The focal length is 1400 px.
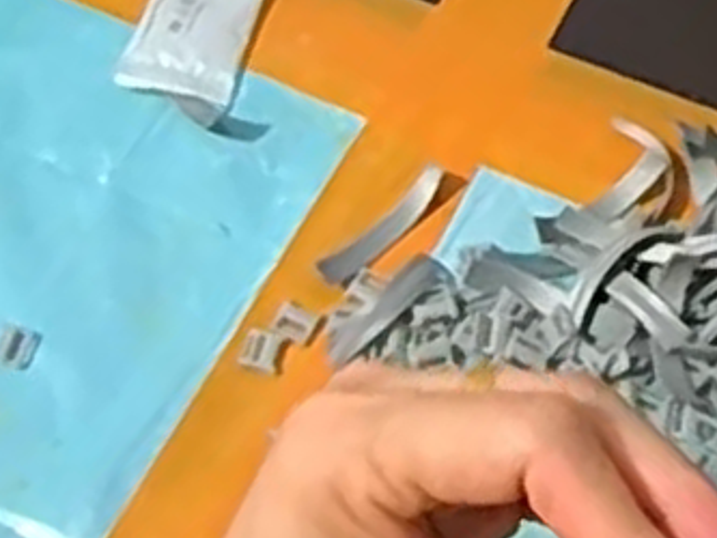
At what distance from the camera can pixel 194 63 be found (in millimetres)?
477

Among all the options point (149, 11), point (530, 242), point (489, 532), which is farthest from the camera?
point (149, 11)

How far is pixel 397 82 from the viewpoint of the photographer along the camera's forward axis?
47.5cm

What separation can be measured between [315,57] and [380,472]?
0.250 meters

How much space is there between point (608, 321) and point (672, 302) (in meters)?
0.020

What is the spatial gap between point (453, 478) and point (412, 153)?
21.7cm

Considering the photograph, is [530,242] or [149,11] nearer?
[530,242]

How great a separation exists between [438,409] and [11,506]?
0.188 metres

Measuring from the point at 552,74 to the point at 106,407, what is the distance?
184mm

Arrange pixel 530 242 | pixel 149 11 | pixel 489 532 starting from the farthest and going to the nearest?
pixel 149 11 → pixel 530 242 → pixel 489 532

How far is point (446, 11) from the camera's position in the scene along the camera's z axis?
1.615 ft

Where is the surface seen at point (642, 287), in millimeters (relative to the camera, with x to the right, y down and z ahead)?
(85, 5, 414)

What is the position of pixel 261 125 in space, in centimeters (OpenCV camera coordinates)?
(-3.2, -4.8, 46.7)

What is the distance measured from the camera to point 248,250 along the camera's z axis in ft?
1.447

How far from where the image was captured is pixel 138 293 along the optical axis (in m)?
0.436

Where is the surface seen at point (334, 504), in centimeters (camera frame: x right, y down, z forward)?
(-0.4, 4.4, 26.4)

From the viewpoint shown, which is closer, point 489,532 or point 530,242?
point 489,532

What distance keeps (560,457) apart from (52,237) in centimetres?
24.4

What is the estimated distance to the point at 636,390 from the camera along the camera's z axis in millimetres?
400

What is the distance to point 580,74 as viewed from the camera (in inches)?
18.34

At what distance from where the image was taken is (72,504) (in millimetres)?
400

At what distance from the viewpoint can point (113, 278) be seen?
0.440m
